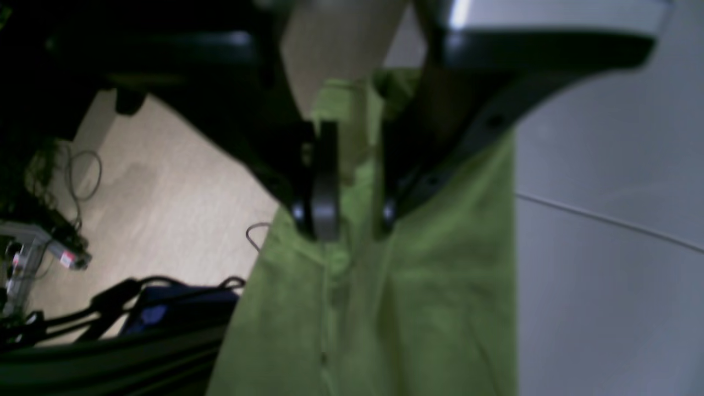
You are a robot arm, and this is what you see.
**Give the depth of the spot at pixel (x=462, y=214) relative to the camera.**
Maybe 5.7 in.

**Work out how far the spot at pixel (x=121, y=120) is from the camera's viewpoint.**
Depth: 51.6 in.

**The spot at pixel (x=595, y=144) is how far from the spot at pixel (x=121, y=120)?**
My estimate is 65.5 in.

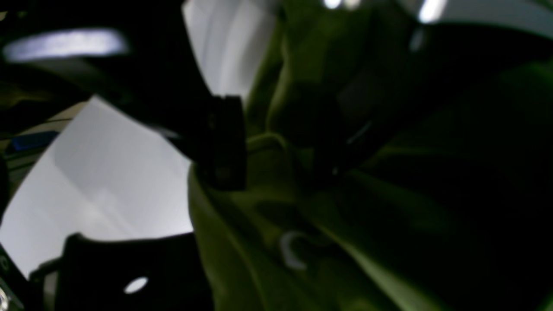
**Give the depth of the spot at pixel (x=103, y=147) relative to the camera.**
Maybe 8.3 in.

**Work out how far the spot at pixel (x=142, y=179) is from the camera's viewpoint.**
Depth: 8.0 in.

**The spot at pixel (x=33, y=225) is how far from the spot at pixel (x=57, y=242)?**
My estimate is 2.0 in.

